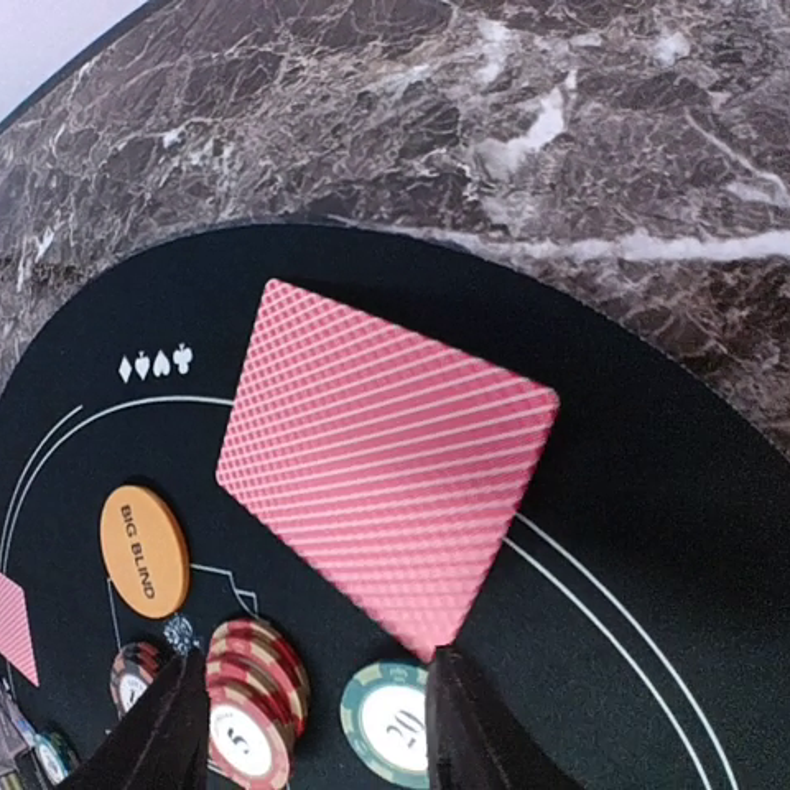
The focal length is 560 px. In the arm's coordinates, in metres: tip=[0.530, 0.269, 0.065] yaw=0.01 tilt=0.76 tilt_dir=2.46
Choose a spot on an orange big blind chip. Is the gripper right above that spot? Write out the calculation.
Orange big blind chip: at (145, 552)
Spot straight below the gripper: (418, 614)
Gap right in the picture ≈ -0.103 m
Gap up in the picture ≈ -0.001 m
Picture right, in the arm's axes = (cos(yaw), sin(yaw)) = (cos(0.01), sin(0.01)) = (1.000, 0.010)
Picture up, in the arm's axes = (-sin(yaw), cos(yaw)) = (-0.010, 1.000)
Move = gap right · picture right + gap up · picture up = -0.103 · (1.000, 0.010) + (-0.001) · (-0.010, 1.000) = (-0.103, -0.002) m
Target = tip + move = (0.530, 0.269) + (-0.103, -0.002) = (0.427, 0.267) m
Distance to move = √((-0.103)² + (-0.002)²) = 0.103 m
Lined up (within 0.02 m)? 0.103 ≥ 0.02, so no
